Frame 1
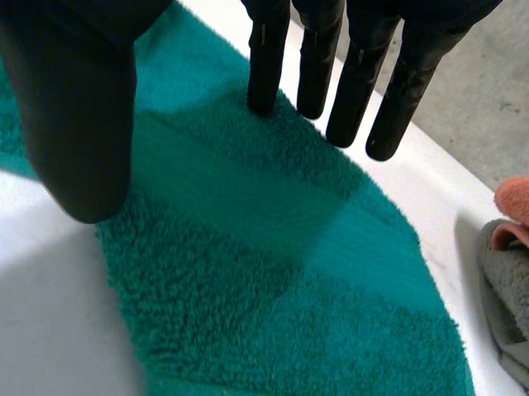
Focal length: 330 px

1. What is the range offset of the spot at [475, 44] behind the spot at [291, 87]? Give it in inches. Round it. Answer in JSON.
{"result_in": 6}
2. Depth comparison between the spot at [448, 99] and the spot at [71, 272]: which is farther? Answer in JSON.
{"result": "spot at [448, 99]"}
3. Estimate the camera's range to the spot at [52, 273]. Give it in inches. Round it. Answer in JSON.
{"result_in": 4}
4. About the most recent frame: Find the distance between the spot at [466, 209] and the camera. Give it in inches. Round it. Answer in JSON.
{"result_in": 15}
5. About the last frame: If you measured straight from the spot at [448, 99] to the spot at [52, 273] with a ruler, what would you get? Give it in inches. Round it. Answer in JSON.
{"result_in": 24}
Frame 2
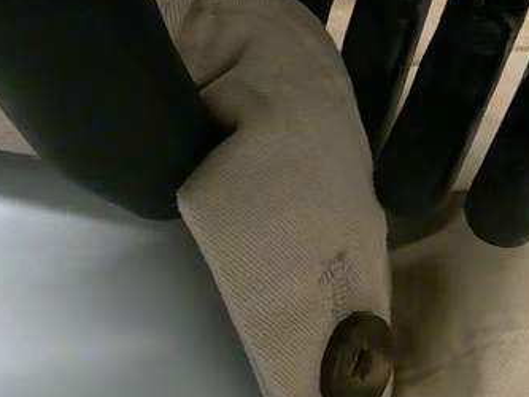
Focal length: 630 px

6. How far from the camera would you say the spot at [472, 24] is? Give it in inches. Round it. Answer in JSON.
{"result_in": 5}
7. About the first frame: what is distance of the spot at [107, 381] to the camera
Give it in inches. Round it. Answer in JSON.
{"result_in": 4}
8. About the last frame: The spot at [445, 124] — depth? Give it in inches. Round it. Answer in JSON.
{"result_in": 5}
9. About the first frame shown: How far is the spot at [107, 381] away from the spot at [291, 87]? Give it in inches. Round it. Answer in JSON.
{"result_in": 12}
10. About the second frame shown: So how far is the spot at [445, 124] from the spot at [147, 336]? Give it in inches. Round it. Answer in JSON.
{"result_in": 3}
